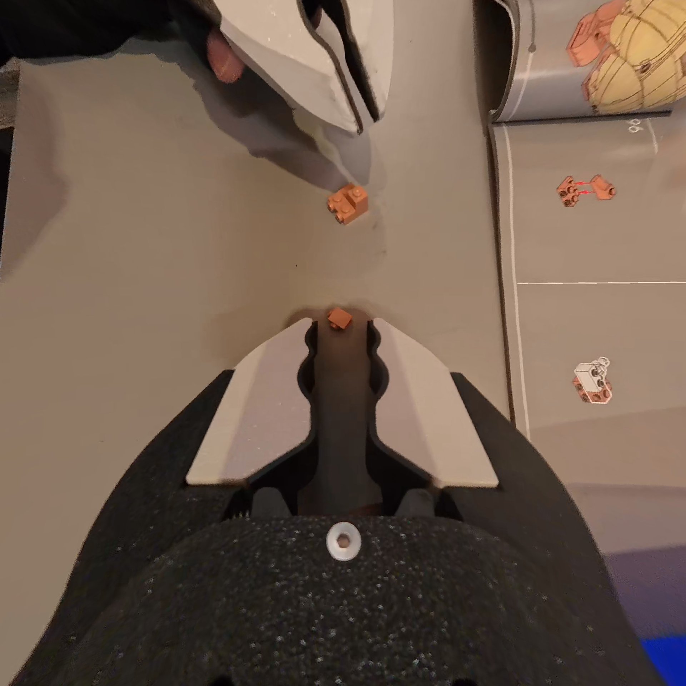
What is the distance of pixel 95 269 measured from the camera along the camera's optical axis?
6.62 inches

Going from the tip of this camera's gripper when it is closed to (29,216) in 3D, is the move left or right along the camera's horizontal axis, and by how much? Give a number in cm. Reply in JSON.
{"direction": "left", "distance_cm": 19.3}

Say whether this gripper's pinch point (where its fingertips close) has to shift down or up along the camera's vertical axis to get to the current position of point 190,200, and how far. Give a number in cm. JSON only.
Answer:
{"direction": "up", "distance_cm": 7.5}

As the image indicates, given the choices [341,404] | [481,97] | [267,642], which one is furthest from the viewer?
[481,97]

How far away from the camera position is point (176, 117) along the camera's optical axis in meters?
0.183

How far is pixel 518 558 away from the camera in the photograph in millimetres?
48

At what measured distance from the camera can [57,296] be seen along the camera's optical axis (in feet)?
0.546

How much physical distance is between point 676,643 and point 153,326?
27.1 centimetres

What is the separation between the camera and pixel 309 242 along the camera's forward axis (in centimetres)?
16.1

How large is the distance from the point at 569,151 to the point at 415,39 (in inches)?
4.71

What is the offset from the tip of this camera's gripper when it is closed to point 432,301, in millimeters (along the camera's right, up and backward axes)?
(47, 12, -6)

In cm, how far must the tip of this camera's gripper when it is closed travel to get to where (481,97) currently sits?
16.0

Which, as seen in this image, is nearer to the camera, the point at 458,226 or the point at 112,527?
the point at 112,527

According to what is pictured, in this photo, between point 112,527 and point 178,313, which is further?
point 178,313

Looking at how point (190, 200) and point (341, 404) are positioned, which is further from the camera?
point (190, 200)

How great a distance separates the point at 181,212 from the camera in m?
0.171

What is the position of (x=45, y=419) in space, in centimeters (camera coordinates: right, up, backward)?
(-15.9, -4.1, -15.4)

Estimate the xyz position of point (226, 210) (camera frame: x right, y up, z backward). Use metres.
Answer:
(-0.068, 0.077, -0.169)

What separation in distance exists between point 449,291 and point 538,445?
0.275ft

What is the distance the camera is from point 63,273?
0.169 meters

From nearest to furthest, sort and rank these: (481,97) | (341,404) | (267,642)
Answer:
(267,642), (341,404), (481,97)

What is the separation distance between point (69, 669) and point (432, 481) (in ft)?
0.204

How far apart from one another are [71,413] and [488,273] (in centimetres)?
23.3

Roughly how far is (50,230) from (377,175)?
0.200m

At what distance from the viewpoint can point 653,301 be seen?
13.9 centimetres

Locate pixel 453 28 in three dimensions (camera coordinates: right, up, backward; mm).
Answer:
(69, 196, -179)

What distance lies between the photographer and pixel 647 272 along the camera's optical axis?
0.464ft
